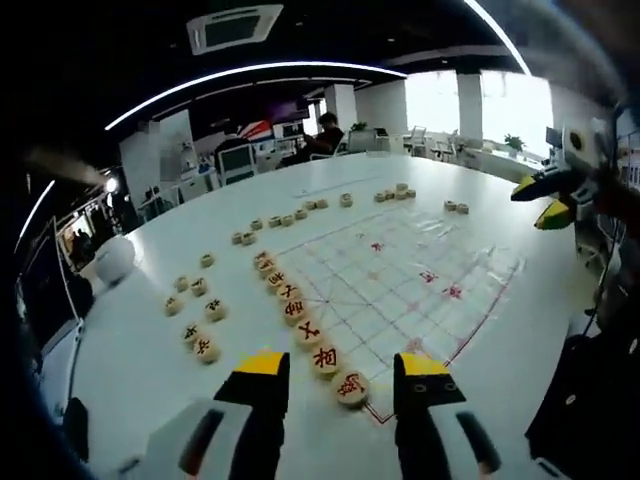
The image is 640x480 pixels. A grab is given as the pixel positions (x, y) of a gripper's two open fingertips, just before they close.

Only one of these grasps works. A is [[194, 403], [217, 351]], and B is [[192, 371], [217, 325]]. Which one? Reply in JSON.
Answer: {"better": "B", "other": "finger_hits_object"}

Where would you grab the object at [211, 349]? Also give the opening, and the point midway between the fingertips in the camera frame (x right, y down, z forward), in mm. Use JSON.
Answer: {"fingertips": [[185, 359], [215, 329]], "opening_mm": 48, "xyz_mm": [-137, 86, 169]}

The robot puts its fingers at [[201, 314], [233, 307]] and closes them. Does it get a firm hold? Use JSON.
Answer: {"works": true}

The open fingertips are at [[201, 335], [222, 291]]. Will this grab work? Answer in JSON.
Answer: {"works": false, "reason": "blocked"}

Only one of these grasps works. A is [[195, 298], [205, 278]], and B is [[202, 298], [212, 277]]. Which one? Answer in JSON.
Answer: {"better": "A", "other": "slips"}

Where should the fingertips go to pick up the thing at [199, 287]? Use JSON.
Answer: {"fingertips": [[187, 297], [213, 279]]}

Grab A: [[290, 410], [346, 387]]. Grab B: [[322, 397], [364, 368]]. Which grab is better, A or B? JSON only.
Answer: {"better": "B", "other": "finger_hits_object"}

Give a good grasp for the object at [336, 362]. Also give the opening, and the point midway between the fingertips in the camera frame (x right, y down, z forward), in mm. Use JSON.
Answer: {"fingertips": [[312, 393], [364, 360]], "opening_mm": 47, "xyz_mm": [3, 87, 139]}

